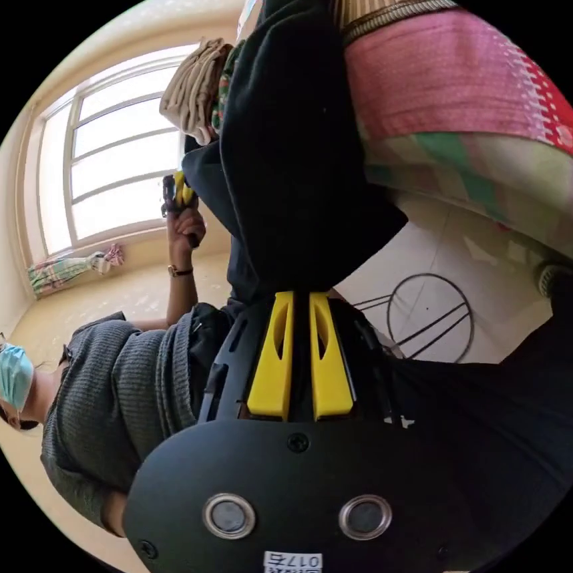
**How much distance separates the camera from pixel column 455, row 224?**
I'd estimate 16.9 inches.

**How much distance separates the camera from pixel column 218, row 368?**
I'd estimate 2.8 inches.

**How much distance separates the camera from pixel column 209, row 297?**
I'd estimate 43.1 inches.

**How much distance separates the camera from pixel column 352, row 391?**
I'd estimate 2.4 inches.

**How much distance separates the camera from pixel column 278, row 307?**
I'd estimate 4.1 inches.

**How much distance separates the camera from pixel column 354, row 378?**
I'd estimate 2.5 inches.

